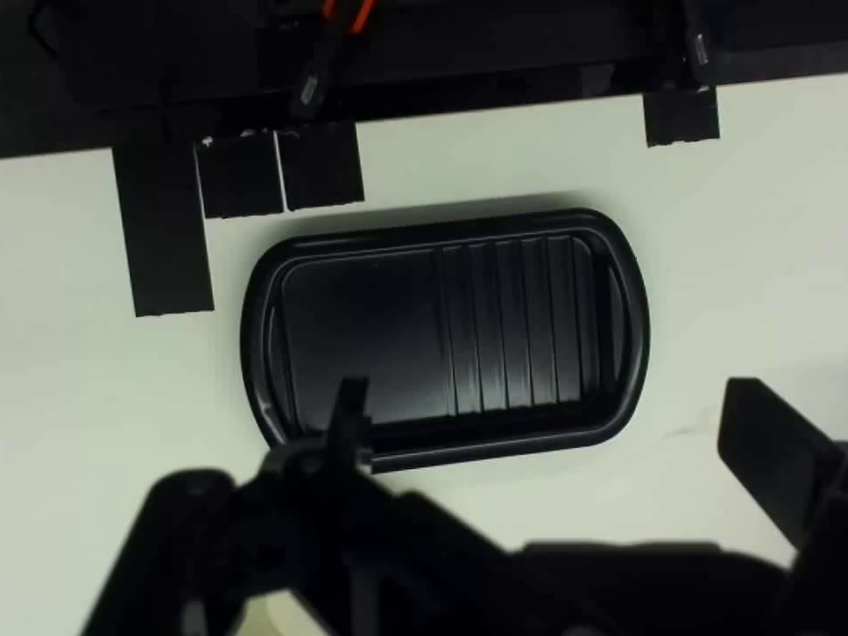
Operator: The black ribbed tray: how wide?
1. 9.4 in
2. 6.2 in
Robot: 2. 6.2 in
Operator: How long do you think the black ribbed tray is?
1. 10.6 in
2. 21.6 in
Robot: 1. 10.6 in
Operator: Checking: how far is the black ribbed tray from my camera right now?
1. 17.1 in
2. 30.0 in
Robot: 1. 17.1 in
